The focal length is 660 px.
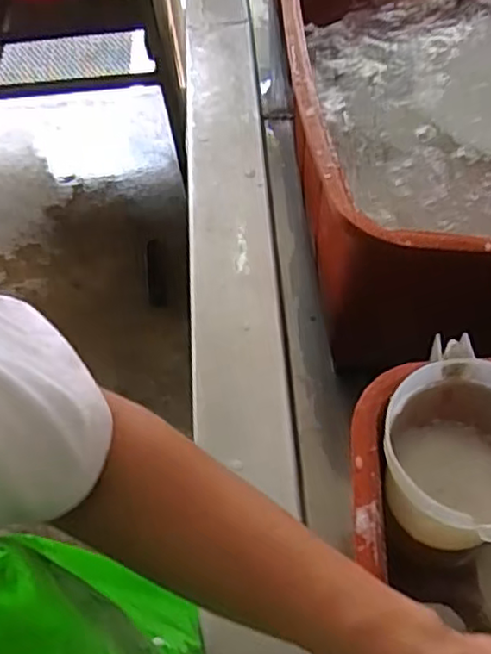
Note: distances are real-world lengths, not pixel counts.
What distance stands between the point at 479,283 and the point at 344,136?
235 millimetres

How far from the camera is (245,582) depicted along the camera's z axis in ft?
1.165

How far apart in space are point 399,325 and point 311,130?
10.03 inches

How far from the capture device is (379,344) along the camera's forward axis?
837mm

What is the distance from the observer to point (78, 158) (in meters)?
2.089

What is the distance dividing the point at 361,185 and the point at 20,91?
3.298 ft

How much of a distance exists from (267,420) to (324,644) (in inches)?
14.42

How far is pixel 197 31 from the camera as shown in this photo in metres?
1.073

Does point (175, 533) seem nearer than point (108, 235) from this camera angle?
Yes

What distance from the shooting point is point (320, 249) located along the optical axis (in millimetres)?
795

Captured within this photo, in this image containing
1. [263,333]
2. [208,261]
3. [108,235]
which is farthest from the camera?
[108,235]

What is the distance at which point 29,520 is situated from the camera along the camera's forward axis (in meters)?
0.342

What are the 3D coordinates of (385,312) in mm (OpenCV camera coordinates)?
(173, -17, 799)

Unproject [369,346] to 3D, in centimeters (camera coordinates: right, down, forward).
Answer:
(16.3, 2.7, 84.2)

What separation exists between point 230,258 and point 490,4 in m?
0.502

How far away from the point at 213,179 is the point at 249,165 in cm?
5.1

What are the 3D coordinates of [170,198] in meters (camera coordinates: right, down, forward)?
(-0.203, -0.352, 1.906)

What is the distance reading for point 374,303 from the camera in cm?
79.2

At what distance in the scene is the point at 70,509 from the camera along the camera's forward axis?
35.8 centimetres

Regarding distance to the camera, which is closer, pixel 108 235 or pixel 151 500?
pixel 151 500

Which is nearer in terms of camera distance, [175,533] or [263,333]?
[175,533]

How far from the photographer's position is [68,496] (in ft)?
1.119

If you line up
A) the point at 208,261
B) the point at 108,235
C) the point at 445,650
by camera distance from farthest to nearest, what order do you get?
the point at 108,235
the point at 208,261
the point at 445,650
